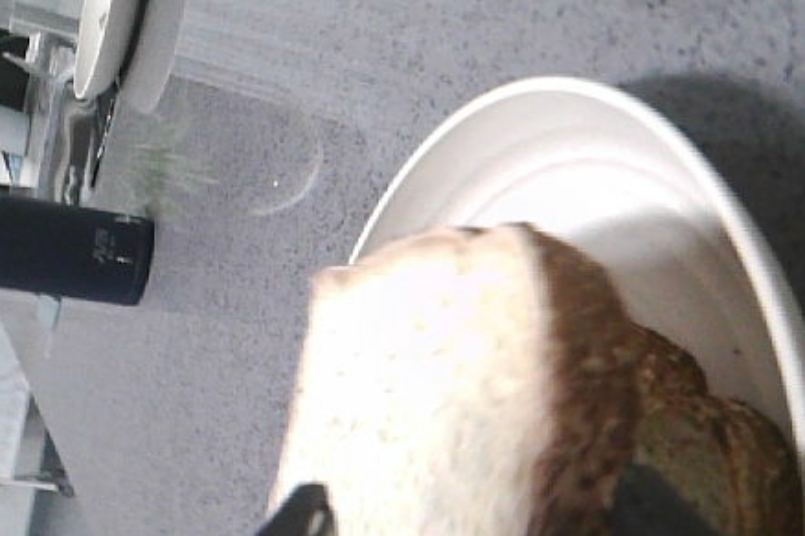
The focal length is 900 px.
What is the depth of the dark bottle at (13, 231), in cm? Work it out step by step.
True size: about 6.5 cm
Edge pixels: (5, 287), (19, 196)
Size in the image = sqrt((19 - 5)^2 + (287 - 196)^2) = 92 px
Distance from the camera = focal length * true size / size in the image = 900 * 6.5 / 92 = 63.6 cm
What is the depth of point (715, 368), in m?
0.183
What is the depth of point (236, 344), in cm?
46.3
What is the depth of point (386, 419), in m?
0.187
